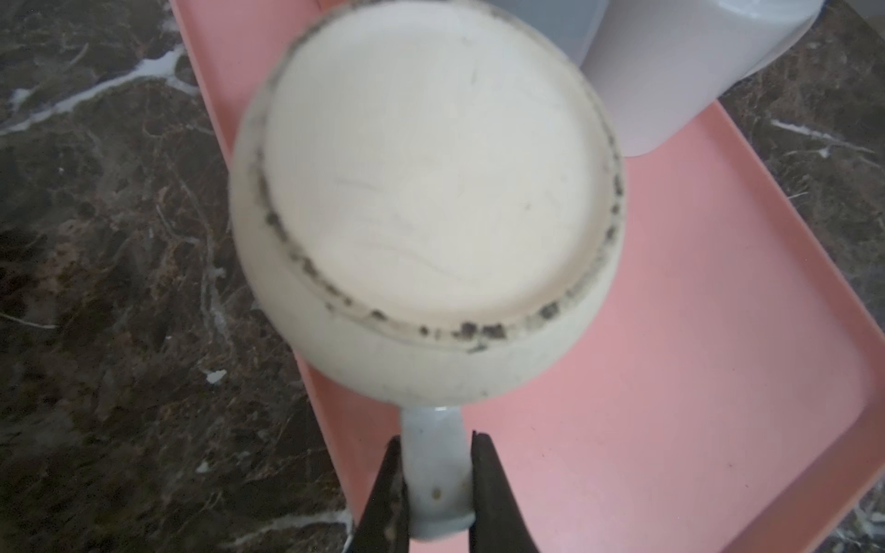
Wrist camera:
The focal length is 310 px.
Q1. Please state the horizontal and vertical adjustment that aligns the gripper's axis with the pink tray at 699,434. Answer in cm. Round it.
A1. Shift 13 centimeters to the right and 4 centimeters down.

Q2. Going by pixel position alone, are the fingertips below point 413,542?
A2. No.

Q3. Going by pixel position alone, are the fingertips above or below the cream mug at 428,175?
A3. In the image, the fingertips are below the cream mug at 428,175.

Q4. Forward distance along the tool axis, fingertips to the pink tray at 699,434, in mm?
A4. Around 37 millimeters forward.

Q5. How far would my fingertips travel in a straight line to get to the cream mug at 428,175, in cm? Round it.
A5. About 8 centimeters.

